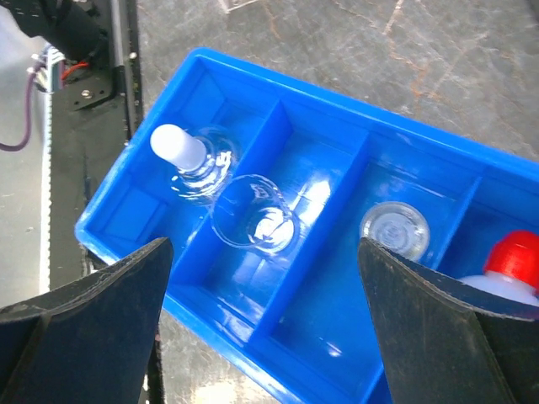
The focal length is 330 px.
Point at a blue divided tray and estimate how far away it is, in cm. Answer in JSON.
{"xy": [290, 323], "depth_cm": 28.2}
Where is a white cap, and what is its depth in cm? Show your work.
Pixel: (171, 142)
Opposite edges: (153, 132), (203, 163)
Span in pixels = √((203 − 153)² + (163 − 132)²) = 59 px
Actual span ≈ 4.6 cm
Depth = focal length × actual span / span in pixels = 330 × 4.6 / 59 = 25.7 cm
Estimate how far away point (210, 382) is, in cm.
29.2
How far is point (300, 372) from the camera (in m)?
0.234
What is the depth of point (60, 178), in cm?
40.8
